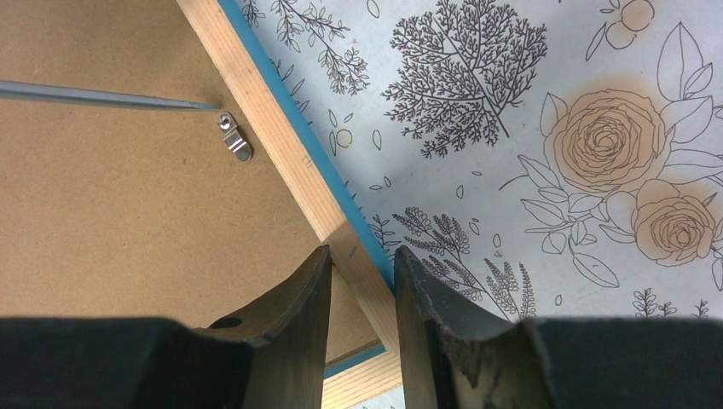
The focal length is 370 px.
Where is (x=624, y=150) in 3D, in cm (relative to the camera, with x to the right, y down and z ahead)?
(9.6, -2.2, 13.5)

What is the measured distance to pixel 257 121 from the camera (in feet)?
0.47

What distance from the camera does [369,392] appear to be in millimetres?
154

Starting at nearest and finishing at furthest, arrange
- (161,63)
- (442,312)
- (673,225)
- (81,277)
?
1. (442,312)
2. (673,225)
3. (161,63)
4. (81,277)

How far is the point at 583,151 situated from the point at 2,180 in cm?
26.2

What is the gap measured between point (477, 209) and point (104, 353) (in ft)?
0.45

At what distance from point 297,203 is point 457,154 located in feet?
0.23

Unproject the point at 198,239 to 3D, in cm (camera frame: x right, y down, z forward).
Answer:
(-7.5, 1.4, 16.6)

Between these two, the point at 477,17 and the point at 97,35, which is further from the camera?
the point at 97,35

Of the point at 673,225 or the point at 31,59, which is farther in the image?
the point at 31,59

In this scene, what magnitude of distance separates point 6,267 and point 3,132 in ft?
0.23

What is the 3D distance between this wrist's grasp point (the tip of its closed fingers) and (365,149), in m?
0.04

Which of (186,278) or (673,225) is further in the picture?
(186,278)

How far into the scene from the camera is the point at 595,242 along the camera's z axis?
142 mm

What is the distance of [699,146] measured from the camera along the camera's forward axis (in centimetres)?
13.0

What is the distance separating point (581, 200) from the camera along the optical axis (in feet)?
0.46

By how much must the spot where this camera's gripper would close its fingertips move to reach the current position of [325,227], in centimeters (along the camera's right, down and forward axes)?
(-1.5, -1.1, -0.5)

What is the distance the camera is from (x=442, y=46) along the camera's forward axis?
0.467 feet

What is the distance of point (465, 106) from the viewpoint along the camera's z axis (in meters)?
0.14

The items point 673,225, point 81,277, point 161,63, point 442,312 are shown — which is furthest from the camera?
point 81,277

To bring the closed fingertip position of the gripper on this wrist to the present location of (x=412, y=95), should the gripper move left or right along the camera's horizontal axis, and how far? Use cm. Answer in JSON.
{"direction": "right", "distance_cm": 2.0}

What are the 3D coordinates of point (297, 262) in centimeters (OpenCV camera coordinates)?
(-2.9, 2.3, 16.0)

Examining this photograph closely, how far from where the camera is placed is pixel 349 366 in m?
0.15

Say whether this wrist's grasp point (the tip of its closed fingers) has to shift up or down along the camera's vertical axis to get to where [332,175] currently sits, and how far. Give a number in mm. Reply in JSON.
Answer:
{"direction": "up", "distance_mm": 32}

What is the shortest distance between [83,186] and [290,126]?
0.358 ft

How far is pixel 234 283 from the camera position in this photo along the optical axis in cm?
16.6

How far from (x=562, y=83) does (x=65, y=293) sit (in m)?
0.24
